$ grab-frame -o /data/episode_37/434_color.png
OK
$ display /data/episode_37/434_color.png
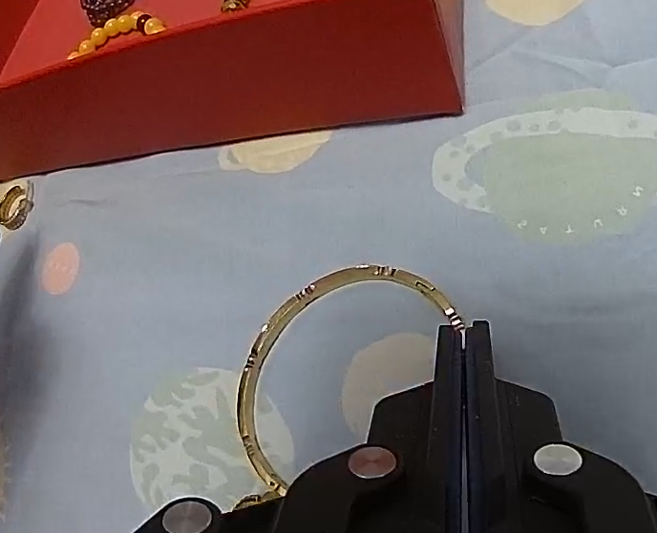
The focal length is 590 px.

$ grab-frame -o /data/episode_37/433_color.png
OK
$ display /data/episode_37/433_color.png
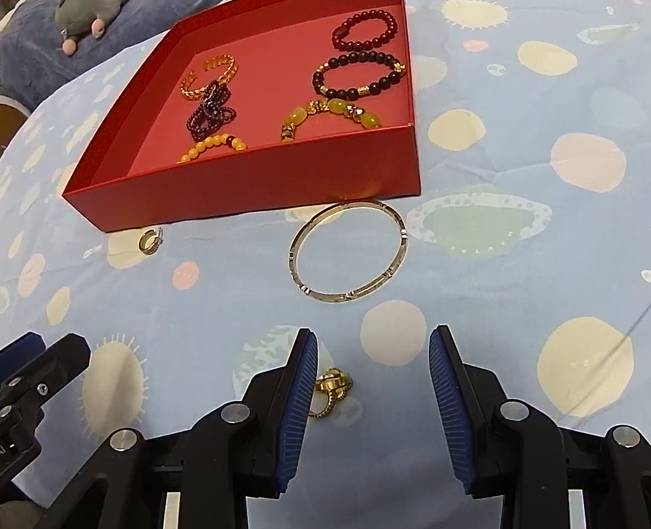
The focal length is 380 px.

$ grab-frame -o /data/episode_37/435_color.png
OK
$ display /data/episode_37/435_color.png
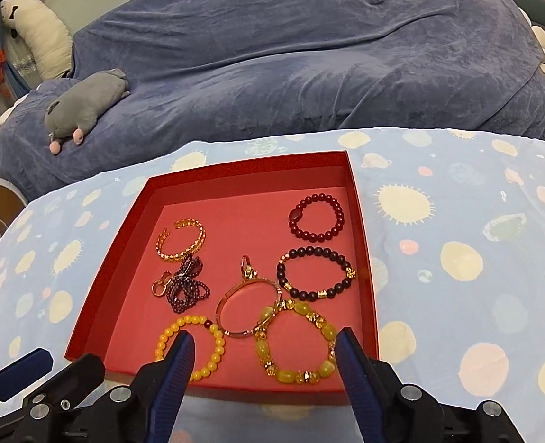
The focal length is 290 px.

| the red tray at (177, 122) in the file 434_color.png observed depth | 17.1 centimeters |
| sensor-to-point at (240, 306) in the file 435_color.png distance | 24.8 centimeters |
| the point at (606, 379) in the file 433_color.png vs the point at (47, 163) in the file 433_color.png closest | the point at (606, 379) in the file 433_color.png |
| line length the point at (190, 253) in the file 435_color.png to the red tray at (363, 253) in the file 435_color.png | 17.0 centimeters |
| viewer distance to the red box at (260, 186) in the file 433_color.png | 20.0 centimeters |
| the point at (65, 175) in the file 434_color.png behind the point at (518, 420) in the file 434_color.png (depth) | 12.0 centimeters |
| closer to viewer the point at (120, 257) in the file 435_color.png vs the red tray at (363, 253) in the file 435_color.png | the red tray at (363, 253) in the file 435_color.png |
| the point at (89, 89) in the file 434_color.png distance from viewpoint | 15.8 centimeters |
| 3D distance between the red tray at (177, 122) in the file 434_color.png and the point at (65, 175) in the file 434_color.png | 6.8 centimeters |
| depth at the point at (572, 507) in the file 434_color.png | 6.9 centimeters |
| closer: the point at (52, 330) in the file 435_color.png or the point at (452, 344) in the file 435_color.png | the point at (452, 344) in the file 435_color.png |
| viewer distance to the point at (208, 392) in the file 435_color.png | 16.9 centimeters |
